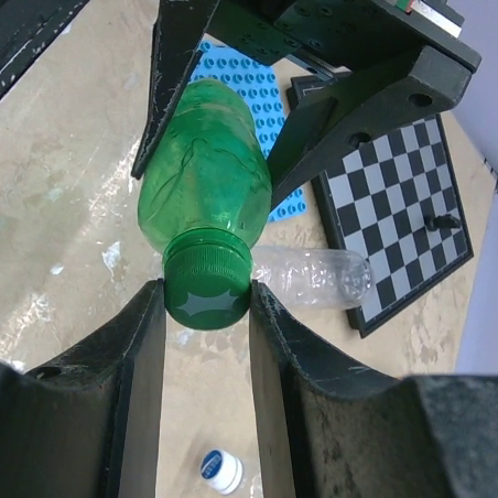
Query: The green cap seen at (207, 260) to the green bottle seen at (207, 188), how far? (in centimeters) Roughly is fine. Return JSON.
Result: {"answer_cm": 4}
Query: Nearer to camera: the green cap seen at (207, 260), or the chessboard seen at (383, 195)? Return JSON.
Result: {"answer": "green cap"}
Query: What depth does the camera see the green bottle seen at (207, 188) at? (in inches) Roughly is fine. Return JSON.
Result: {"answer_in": 7}
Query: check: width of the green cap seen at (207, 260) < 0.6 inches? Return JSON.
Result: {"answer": false}
